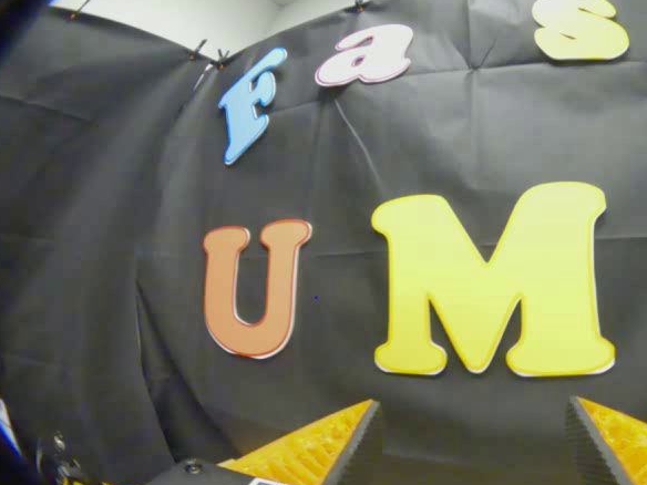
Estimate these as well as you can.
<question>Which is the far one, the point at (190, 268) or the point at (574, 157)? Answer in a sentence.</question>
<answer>That would be the point at (190, 268).</answer>
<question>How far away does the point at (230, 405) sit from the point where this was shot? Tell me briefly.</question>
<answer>About 75.1 centimeters from the camera.</answer>
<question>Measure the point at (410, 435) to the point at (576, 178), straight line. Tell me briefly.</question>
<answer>About 56.3 centimeters apart.</answer>
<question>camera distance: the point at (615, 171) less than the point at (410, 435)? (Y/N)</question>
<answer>Y</answer>
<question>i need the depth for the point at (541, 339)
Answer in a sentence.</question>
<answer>It's 42.4 centimeters away.</answer>
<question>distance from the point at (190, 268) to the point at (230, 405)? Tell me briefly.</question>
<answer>About 38.7 centimeters.</answer>
